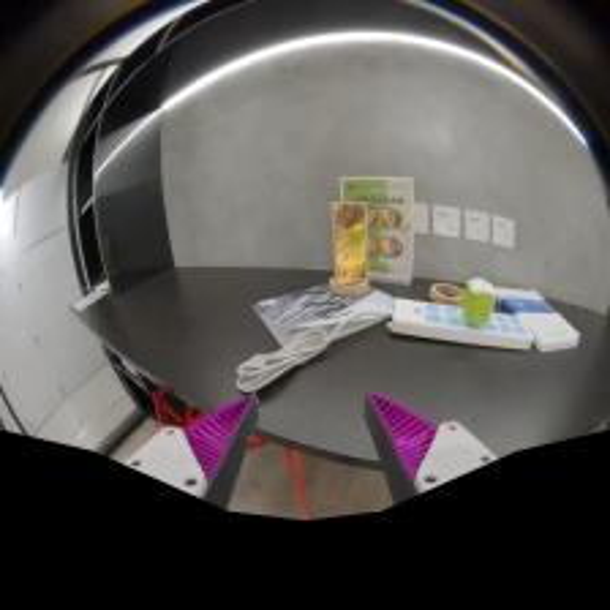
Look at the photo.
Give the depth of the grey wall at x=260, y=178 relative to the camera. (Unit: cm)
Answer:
75.5 centimetres
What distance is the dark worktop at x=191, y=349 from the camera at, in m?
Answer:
0.432 metres
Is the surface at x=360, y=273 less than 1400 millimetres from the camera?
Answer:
Yep
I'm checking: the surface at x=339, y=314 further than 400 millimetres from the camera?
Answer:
Yep
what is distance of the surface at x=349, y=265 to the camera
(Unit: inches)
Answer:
22.3 inches
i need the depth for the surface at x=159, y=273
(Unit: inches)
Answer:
40.3 inches
